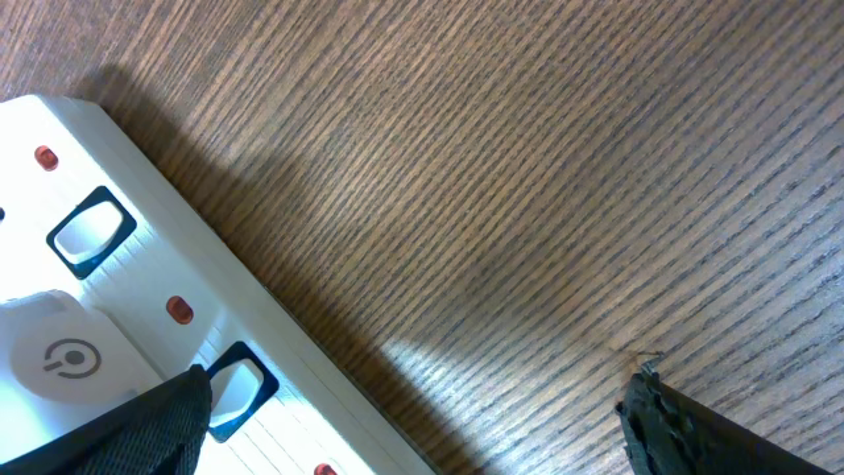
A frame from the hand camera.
Prompt: From end to end, how long is the switch at (83, 238)? Say it as you would aloud.
Response: Two centimetres.

